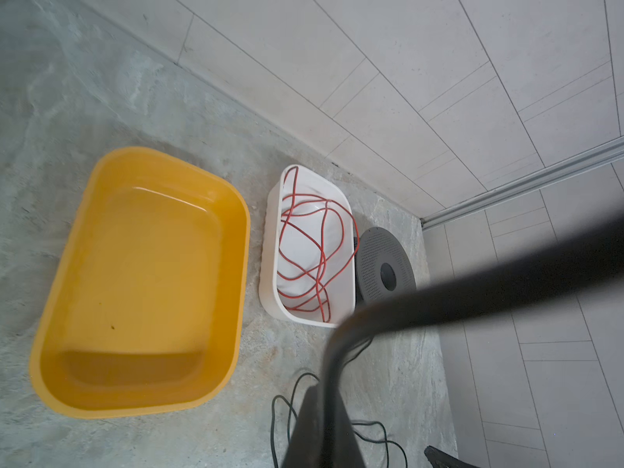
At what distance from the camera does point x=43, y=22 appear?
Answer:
331 millimetres.
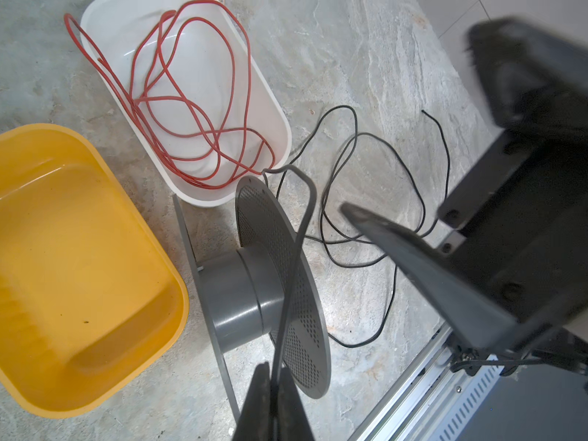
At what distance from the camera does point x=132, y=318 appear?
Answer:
269 millimetres.
